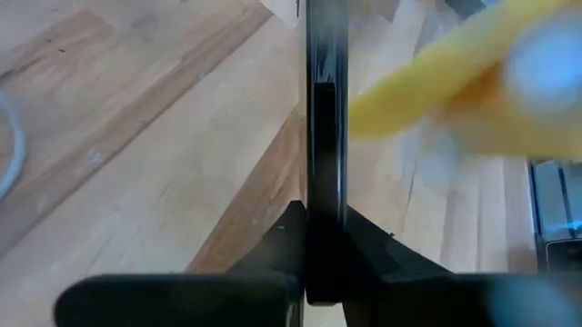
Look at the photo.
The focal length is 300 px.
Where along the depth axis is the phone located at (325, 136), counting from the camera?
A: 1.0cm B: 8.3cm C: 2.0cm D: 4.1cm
B
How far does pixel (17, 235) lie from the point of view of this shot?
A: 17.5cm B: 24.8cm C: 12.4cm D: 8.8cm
A
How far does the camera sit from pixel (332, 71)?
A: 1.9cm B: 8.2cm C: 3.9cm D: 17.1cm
B
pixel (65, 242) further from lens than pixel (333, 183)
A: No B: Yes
B
